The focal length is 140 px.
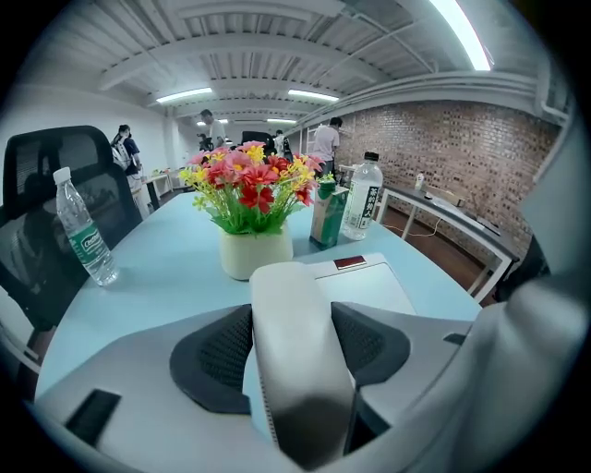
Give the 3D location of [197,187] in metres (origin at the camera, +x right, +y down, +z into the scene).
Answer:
(-0.100, -0.049, 0.122)

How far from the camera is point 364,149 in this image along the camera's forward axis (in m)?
3.071

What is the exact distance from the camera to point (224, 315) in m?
0.070

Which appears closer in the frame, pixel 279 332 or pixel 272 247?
pixel 279 332

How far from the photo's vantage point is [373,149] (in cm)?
281.6

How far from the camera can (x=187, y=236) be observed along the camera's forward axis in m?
0.300

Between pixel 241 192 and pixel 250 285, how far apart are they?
0.086 meters

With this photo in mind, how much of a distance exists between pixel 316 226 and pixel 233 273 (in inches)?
6.82

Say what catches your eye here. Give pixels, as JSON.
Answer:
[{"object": "handset", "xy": [294, 369]}]

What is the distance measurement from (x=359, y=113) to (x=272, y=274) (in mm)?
4640

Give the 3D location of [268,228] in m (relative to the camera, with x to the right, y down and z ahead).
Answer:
(-0.034, -0.010, 0.178)

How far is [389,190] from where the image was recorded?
112.8 cm

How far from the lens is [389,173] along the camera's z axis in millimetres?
2619

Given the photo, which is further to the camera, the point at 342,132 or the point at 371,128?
the point at 342,132

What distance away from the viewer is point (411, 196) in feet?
3.070

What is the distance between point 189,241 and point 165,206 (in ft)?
1.333

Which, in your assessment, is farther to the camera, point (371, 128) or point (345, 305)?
point (371, 128)

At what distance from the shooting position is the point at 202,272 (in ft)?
0.693
